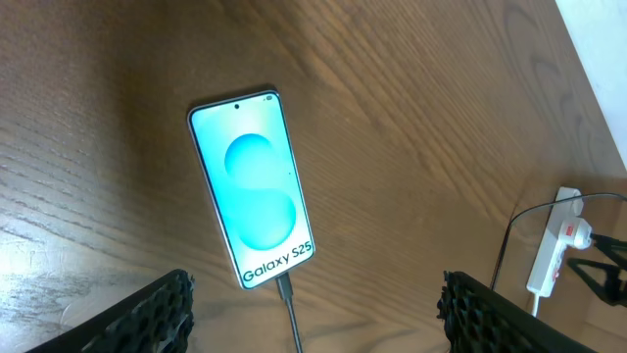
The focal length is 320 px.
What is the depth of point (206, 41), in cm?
21.3
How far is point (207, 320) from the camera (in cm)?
24.2
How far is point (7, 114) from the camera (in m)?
0.16
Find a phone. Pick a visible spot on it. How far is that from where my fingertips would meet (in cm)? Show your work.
Where the fingertips would meet: at (312, 290), depth ≈ 9.5 cm
Phone: at (238, 127), depth ≈ 22.6 cm
Ahead = object depth − fingertip depth = 22.6 − 9.5 = 13.1 cm
Right of the fingertips ≈ -5.4 cm
Down from the fingertips ≈ -6.9 cm
Total distance = √(ahead² + right² + down²) = √(13.1² + (-5.4)² + (-6.9)²) = 15.8 cm
